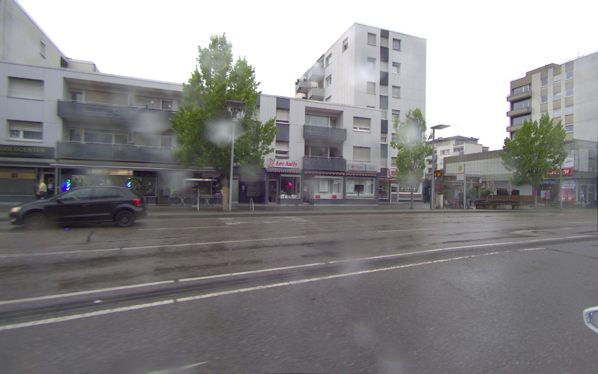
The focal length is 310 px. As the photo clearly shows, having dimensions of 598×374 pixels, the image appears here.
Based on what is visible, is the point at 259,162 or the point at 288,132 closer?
the point at 259,162

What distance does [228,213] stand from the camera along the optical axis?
13990mm

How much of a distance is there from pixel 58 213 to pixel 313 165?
20323mm

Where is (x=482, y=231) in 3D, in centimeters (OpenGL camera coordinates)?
(630, -140, -1063)

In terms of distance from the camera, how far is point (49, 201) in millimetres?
9790

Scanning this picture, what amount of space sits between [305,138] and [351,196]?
6.90m

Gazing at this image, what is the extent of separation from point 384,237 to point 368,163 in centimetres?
2178

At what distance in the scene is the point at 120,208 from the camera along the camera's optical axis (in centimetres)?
1076

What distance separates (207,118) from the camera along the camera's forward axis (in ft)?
57.2

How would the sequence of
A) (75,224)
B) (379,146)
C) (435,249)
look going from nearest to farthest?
(435,249)
(75,224)
(379,146)

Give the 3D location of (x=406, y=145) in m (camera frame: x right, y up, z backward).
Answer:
(8.85, 3.55, -25.77)

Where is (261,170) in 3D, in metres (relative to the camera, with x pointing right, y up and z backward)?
(-3.51, 1.57, -27.19)

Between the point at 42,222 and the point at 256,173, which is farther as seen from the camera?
the point at 256,173

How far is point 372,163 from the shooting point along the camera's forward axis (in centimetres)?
2991

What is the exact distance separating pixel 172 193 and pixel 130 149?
4194 mm

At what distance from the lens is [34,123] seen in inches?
825

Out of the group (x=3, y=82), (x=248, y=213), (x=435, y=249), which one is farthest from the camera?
(x=3, y=82)

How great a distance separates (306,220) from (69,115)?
20777mm

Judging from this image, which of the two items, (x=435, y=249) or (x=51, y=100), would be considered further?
(x=51, y=100)

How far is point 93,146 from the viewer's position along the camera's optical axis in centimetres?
2164

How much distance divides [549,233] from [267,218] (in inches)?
397

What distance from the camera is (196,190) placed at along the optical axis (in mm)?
23323

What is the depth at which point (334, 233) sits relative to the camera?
949cm
